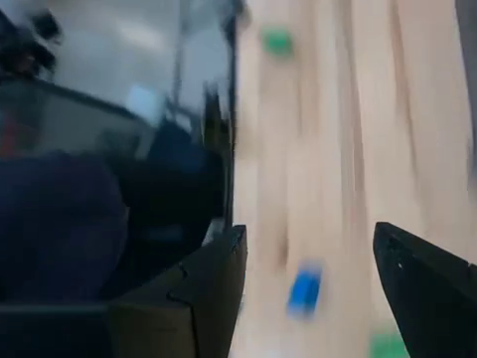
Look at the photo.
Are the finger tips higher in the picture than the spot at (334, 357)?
Yes
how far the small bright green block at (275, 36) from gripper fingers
Around 34.3 cm
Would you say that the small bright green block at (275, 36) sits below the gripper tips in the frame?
No
